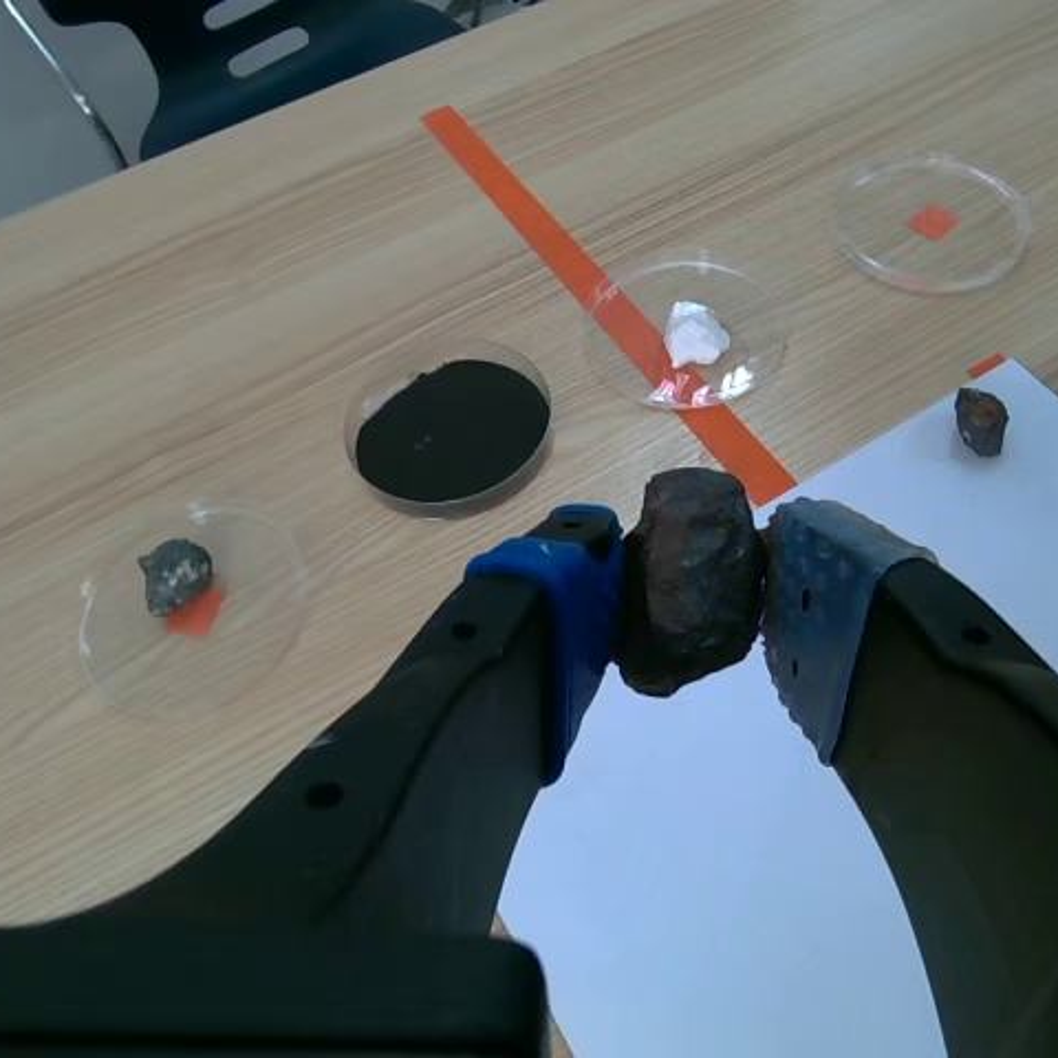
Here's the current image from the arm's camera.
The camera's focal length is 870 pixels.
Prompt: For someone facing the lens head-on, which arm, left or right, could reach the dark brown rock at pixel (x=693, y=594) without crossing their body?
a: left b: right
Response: a

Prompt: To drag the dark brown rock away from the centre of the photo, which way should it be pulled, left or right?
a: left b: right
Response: b

